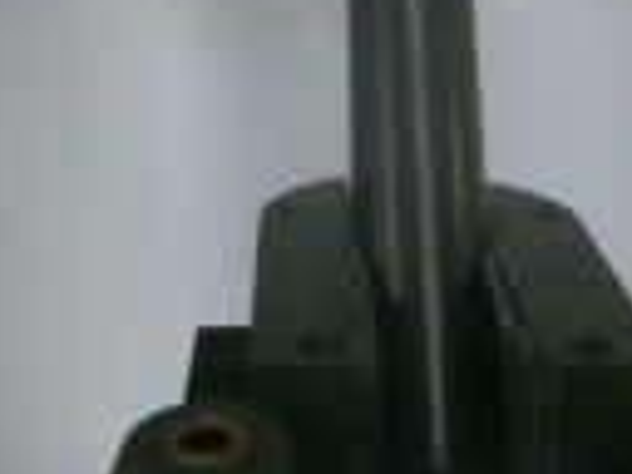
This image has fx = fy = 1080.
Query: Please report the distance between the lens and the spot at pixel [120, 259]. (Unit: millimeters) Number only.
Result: 205
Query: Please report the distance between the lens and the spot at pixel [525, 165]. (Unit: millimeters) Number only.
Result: 202
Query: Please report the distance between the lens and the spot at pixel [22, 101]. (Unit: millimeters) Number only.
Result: 234
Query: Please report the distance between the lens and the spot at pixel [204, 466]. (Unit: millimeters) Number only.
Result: 68
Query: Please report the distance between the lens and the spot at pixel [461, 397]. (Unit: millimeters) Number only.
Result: 88
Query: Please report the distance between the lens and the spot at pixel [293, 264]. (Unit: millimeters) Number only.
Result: 90
